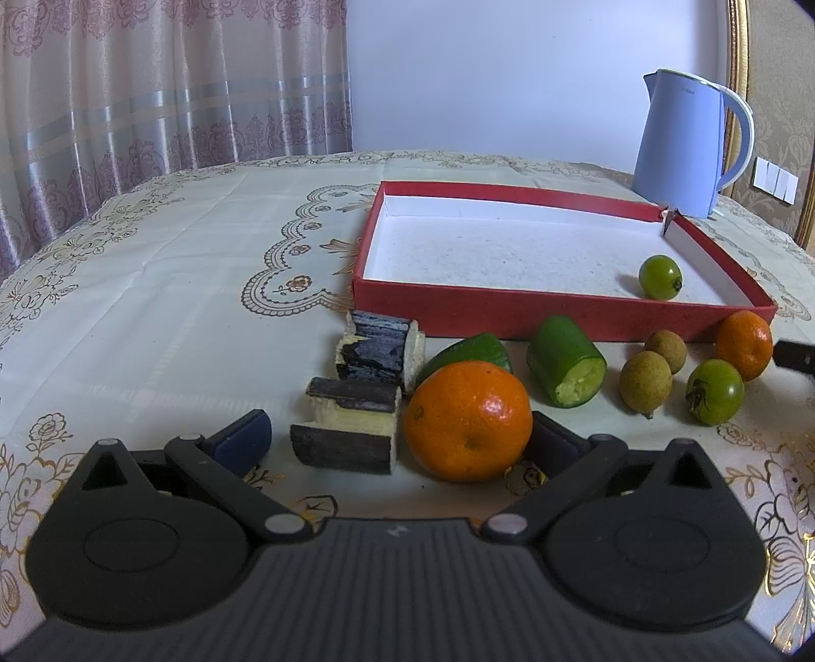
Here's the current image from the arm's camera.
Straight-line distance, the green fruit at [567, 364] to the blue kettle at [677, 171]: 50.9 cm.
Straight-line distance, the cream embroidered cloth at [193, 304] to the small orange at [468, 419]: 20.1 cm.
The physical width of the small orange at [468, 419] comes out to 4.3 cm.
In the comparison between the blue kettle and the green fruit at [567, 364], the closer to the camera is the green fruit.
